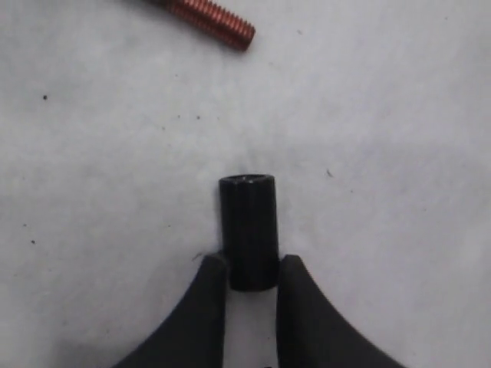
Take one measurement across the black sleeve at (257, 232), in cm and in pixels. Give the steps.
True span ≈ 1.7 cm
Edges: (222, 234), (277, 231)
Span in pixels = sqrt((277 - 222)^2 + (234 - 231)^2) = 55 px
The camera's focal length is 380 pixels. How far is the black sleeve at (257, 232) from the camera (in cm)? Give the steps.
Distance from the camera = focal length * true span / span in pixels = 380 * 1.7 / 55 = 11.7 cm
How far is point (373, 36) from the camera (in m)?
0.127
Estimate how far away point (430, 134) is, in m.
0.134
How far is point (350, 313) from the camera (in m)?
0.136
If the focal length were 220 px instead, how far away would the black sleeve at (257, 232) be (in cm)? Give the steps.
Distance from the camera = focal length * true span / span in pixels = 220 * 1.7 / 55 = 6.8 cm
